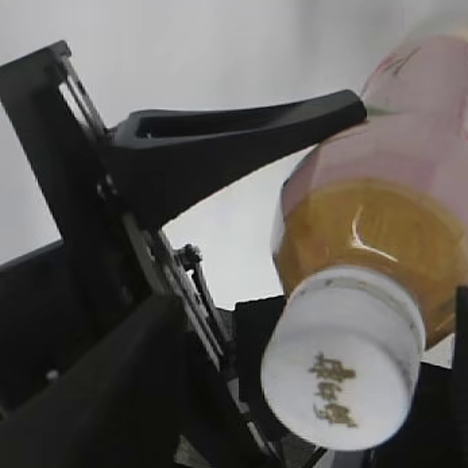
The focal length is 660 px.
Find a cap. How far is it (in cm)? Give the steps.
Position in the image: (340, 366)
Edge pixels: (321, 446), (363, 269)
Apparent size = sqrt((363 - 321)^2 + (446 - 269)^2) = 182 px
Actual size ≈ 3.7 cm
Distance = focal length * actual size / apparent size = 660 * 3.7 / 182 = 13.4 cm
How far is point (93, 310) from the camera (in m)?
0.18
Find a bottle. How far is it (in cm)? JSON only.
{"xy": [391, 215], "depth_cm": 16.1}
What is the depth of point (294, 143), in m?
0.20
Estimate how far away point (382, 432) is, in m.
0.13
